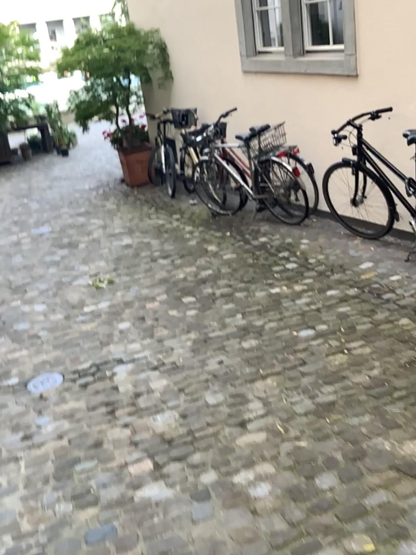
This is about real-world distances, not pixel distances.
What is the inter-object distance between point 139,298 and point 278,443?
207cm

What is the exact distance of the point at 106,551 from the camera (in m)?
2.21

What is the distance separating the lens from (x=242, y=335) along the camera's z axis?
3.70m

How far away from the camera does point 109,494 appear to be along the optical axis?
249cm

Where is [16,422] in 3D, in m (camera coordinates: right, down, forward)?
(-0.89, 0.67, 3.08)

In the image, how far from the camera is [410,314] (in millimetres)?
3685

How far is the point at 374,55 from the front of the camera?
4735 millimetres

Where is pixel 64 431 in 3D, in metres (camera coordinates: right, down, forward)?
(-0.64, 0.69, 2.95)

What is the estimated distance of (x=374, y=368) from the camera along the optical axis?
3116mm

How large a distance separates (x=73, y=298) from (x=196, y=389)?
5.95 ft

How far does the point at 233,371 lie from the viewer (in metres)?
3.28

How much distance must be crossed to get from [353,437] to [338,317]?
4.10ft

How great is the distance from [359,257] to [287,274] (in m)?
0.60

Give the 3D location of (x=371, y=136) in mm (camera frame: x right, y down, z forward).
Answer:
(1263, -1086, 4910)

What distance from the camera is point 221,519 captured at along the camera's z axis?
228 centimetres

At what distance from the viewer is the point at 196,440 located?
2741 mm
